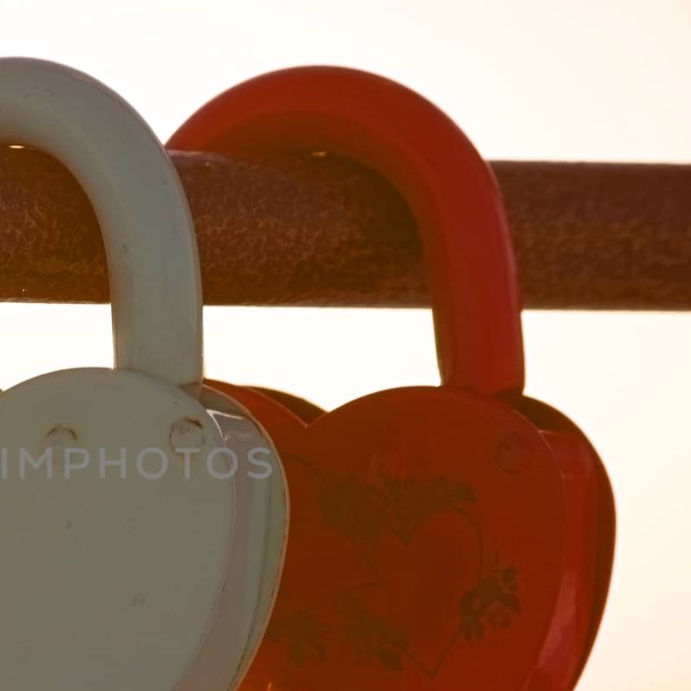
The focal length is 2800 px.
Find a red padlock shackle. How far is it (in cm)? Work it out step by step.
Position in the image: (418, 179)
Endpoints: (274, 71), (522, 388)
Size in the image = sqrt((522 - 274)**2 + (388 - 71)**2) = 402 px
Real size ~ 5.7 cm
Depth = focal length * real size / size in the image = 2800 * 5.7 / 402 = 39.7 cm
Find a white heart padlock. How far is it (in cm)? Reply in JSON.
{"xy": [9, 521], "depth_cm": 34.5}
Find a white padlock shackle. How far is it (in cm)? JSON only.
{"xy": [104, 179], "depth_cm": 35.6}
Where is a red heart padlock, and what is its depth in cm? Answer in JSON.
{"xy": [403, 525], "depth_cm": 38.1}
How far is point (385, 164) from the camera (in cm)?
39.8
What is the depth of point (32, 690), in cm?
34.6
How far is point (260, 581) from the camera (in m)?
0.352
